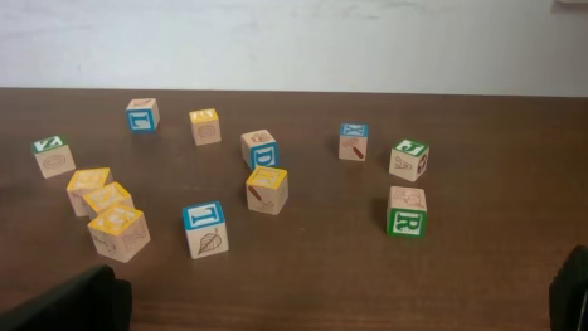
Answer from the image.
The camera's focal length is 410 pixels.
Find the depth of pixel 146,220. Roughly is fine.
about 381 millimeters
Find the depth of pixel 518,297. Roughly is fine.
about 297 millimeters
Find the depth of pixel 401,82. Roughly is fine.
about 610 millimeters
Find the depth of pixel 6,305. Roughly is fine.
about 306 millimeters
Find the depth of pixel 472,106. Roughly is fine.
about 576 millimeters
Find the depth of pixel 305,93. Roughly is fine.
about 620 millimeters
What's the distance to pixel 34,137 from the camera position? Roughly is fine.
about 513 millimeters
